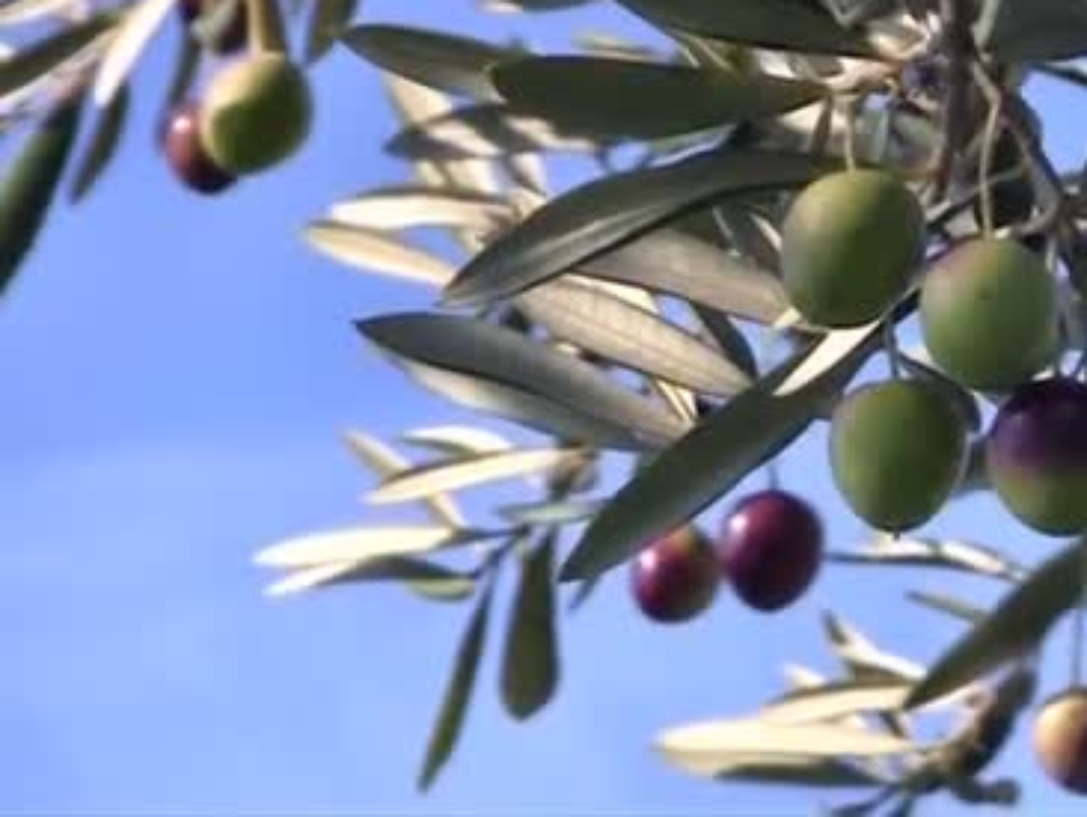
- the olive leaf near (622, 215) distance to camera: 61 cm
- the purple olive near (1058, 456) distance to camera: 60 cm
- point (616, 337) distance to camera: 71 cm
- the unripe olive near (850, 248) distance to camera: 58 cm
